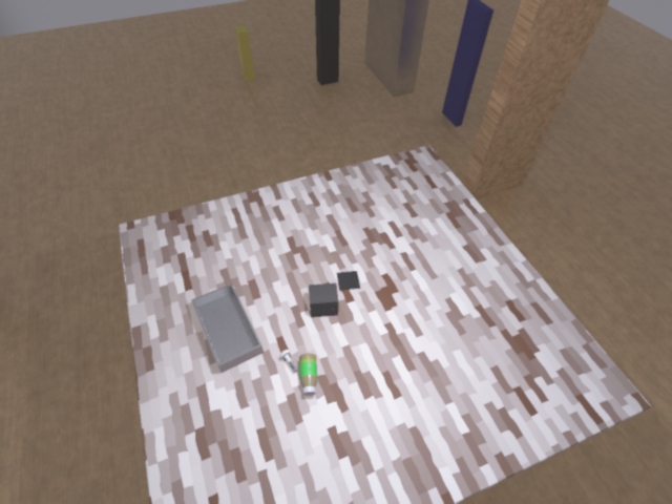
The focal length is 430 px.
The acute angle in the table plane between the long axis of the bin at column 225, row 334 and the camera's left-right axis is 61°.
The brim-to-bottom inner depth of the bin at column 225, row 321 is 4 cm.
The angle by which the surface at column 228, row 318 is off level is 0°.
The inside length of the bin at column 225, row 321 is 21 cm.
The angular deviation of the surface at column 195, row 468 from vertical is 90°.
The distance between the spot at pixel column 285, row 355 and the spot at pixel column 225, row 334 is 18 cm.
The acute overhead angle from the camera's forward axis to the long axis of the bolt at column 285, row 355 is 36°.
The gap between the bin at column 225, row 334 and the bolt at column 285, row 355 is 5 cm.
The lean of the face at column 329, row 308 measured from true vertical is 0°.
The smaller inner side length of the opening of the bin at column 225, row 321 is 11 cm.
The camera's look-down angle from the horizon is 51°.
